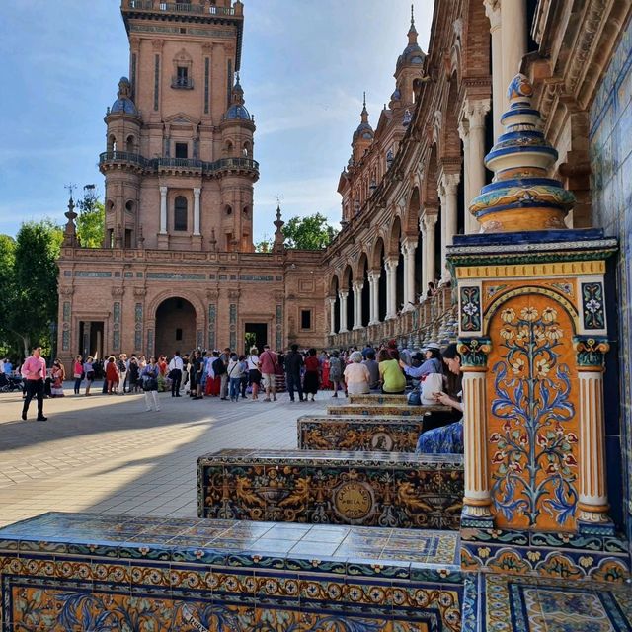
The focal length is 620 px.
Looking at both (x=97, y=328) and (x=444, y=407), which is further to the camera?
(x=97, y=328)

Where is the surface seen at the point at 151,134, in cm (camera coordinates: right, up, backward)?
(-1084, 1194, -4088)

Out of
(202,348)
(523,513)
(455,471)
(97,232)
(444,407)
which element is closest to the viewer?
(523,513)

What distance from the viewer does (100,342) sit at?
3769 cm

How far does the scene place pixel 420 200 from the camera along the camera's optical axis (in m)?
17.9

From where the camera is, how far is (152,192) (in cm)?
4081

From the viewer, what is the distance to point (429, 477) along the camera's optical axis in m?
3.69

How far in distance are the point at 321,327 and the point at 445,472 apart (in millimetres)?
33359

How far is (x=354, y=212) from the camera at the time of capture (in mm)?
41719

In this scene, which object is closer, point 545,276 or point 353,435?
point 545,276

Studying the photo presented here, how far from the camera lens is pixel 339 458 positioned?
3.86 meters

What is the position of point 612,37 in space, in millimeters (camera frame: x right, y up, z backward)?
(1148, 1080, -2400)

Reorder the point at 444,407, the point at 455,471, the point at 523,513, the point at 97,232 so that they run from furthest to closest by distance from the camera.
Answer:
the point at 97,232 → the point at 444,407 → the point at 455,471 → the point at 523,513

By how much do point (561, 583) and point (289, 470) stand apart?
6.32 feet

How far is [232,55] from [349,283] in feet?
64.3

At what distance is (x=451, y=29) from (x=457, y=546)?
12.6m

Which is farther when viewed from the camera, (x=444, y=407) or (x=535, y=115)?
(x=444, y=407)

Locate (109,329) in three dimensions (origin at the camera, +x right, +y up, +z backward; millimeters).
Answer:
(-11841, -763, -35500)

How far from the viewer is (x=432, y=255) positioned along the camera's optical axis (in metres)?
17.3

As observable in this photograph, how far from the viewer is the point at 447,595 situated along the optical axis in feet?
7.31

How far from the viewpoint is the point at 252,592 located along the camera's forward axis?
93.4 inches

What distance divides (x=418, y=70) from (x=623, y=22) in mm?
29153

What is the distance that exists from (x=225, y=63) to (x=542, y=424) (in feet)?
144
